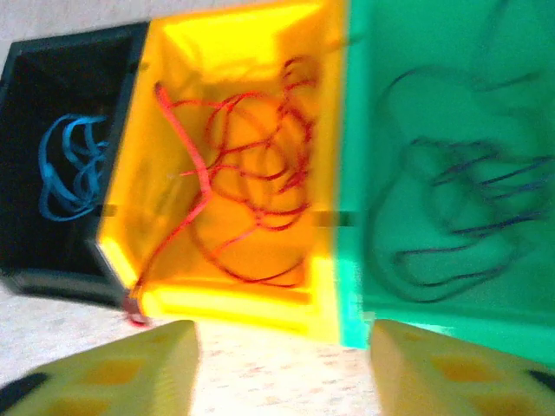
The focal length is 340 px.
Seen from the camera, the yellow bin at x=220, y=54 lies at a depth of 21 cm.
Depth aside, aligning with the yellow bin at x=220, y=54 needs a move of 4 cm left and 7 cm up.
